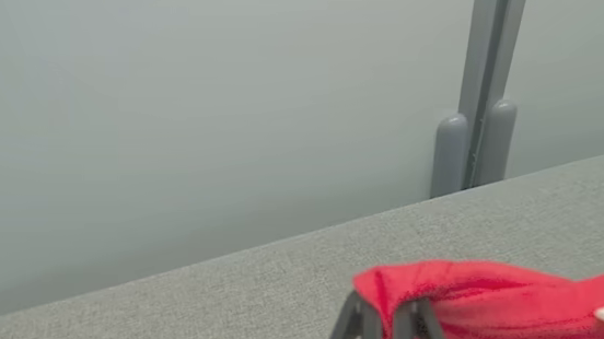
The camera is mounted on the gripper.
[request] Give the 3D distance separating the spot at pixel 164,116 and the plain pale grey wall at 25,63. I need it in mm.
[reply] 115 millimetres
[request] Give the depth of the plain pale grey wall at 25,63 relative to the camera. I need it in mm.
[reply] 476 millimetres
[request] Straight-line distance, the spot at pixel 537,246 to the spot at pixel 504,247, in mm?
[reply] 21 millimetres
[request] Depth check: which is nearer the camera, the spot at pixel 64,95 or the spot at pixel 537,246?
[reply] the spot at pixel 537,246
[request] What's the distance to the spot at pixel 504,247 from the camera position, in mm?
[reply] 328 millimetres
[request] Estimate the camera's range to the spot at pixel 339,112. I need it in mm.
[reply] 582 millimetres
[request] Depth comparison between the spot at pixel 164,116 and the spot at pixel 546,77: which is farther?
[reply] the spot at pixel 546,77
